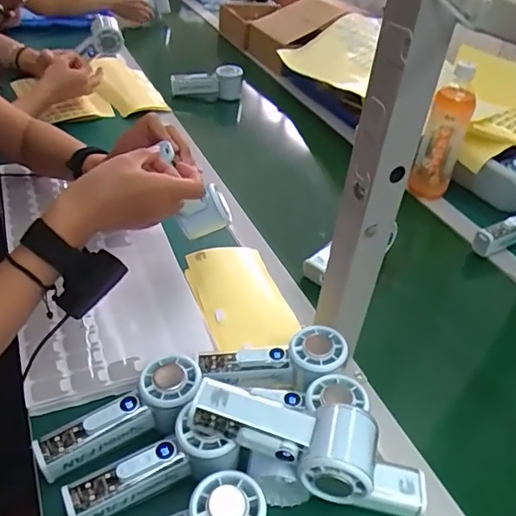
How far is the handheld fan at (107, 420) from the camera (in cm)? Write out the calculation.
Edge pixels: (43, 475), (200, 369)
Physical size ≈ 16.7 cm
Apparent size = √((200 - 43)² + (475 - 369)²) = 189 px
Focal length ≈ 530 px
Depth = focal length × physical size / apparent size = 530 × 16.7 / 189 = 46.8 cm
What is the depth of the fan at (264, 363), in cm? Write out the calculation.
Edge pixels: (203, 376), (344, 339)
Physical size ≈ 14.3 cm
Apparent size = √((344 - 203)² + (376 - 339)²) = 146 px
Depth = focal length × physical size / apparent size = 530 × 14.3 / 146 = 51.9 cm
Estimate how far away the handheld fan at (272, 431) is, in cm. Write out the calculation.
Edge pixels: (190, 423), (375, 459)
Physical size ≈ 15.1 cm
Apparent size = √((375 - 190)² + (459 - 423)²) = 188 px
Depth = focal length × physical size / apparent size = 530 × 15.1 / 188 = 42.6 cm
